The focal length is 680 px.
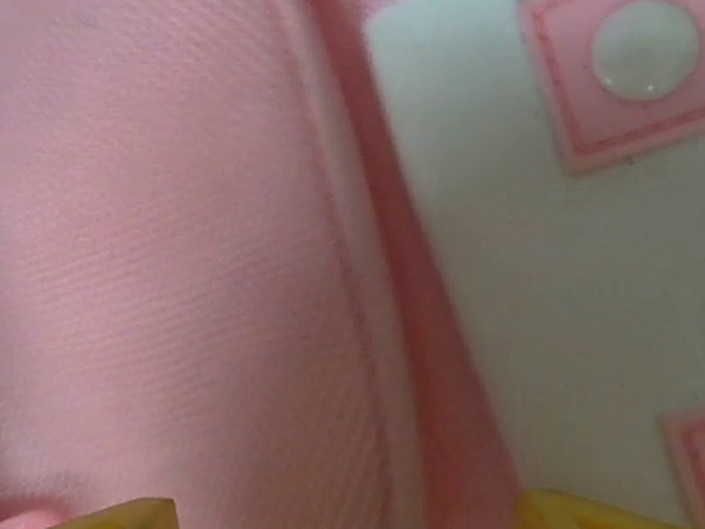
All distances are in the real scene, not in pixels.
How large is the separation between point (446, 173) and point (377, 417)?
0.123 ft

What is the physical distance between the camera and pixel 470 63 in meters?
0.096

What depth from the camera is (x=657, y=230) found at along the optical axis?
88mm

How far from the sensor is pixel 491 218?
95 mm

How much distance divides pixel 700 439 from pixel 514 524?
0.026 meters

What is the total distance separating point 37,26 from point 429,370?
3.61 inches

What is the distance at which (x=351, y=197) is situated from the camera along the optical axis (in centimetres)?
10.4

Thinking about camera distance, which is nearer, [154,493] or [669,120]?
[669,120]

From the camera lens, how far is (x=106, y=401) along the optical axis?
0.115 metres

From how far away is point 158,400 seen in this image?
111mm

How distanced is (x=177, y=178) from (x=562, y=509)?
76 millimetres

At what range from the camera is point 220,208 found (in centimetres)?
11.1

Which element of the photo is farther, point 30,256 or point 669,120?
point 30,256

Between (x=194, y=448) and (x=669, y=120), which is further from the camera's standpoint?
(x=194, y=448)

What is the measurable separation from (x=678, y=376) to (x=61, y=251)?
10.0cm

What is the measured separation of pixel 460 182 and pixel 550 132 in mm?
14

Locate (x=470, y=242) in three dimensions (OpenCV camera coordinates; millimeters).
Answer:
(17, -3, 97)

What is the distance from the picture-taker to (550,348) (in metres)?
0.092

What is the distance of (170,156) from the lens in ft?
0.372

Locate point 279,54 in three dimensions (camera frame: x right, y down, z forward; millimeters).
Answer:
(-12, -33, 107)

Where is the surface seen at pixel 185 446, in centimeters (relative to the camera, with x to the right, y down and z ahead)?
(-2.7, 3.0, 11.0)
